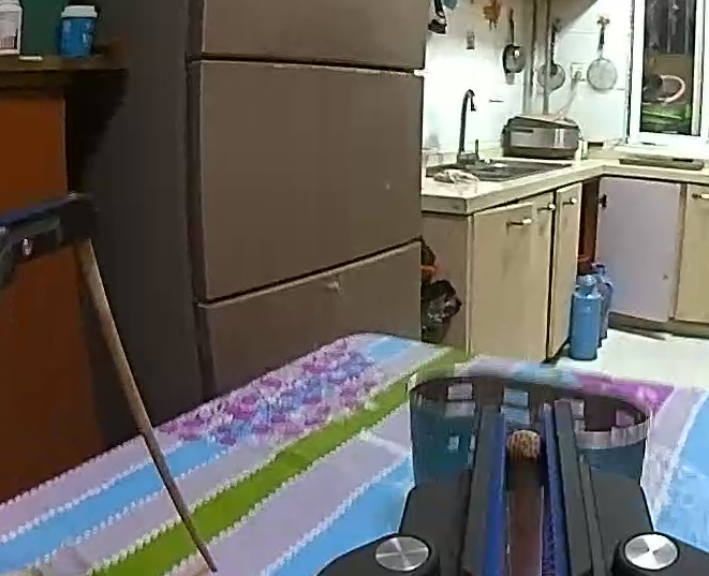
When you look at this photo, can you tell me which of the two, point (346, 510) or the fridge located at (266, 35), is positioned farther away from the camera that took it?

The fridge located at (266, 35).

Work out which of point (360, 250) and point (655, 151) is closer to the camera.

Point (360, 250).

Checking: how far is point (40, 158) from my camera right now?

0.947 metres.

the depth at point (689, 400)?

0.667 metres.

Estimate the distance from the camera to point (123, 122).

1.029 metres.

